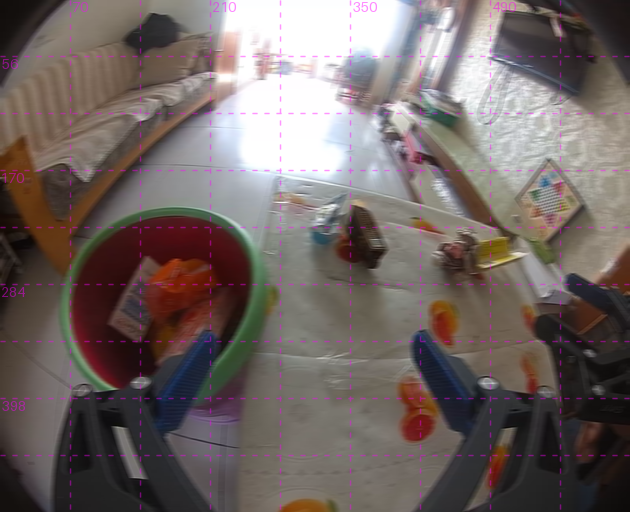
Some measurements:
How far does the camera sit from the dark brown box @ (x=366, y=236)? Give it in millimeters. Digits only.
282
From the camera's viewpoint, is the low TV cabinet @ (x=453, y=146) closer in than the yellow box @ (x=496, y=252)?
no
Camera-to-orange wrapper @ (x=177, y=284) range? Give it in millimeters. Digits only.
246
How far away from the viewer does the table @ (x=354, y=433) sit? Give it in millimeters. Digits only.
184
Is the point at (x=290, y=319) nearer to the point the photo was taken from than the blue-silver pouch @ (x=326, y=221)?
yes
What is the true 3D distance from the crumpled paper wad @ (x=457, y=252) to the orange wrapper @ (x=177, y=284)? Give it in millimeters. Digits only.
372
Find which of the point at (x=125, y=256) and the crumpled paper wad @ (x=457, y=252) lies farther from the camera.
crumpled paper wad @ (x=457, y=252)
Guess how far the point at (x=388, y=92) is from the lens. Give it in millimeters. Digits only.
2424
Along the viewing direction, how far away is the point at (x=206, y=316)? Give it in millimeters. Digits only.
267
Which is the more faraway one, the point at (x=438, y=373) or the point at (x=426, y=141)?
point at (x=426, y=141)
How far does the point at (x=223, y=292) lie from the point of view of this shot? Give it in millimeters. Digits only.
304
